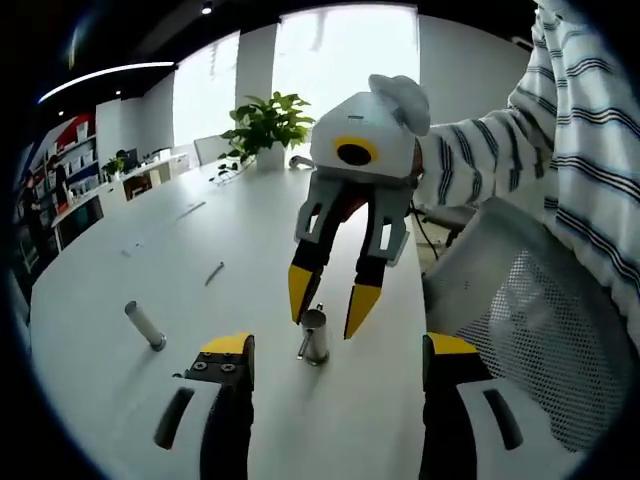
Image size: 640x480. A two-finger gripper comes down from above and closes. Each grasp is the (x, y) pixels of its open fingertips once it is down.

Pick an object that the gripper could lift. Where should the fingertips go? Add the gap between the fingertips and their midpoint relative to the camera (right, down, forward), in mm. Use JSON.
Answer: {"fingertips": [[291, 321], [341, 359]], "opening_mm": 59, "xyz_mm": [-17, 82, 169]}

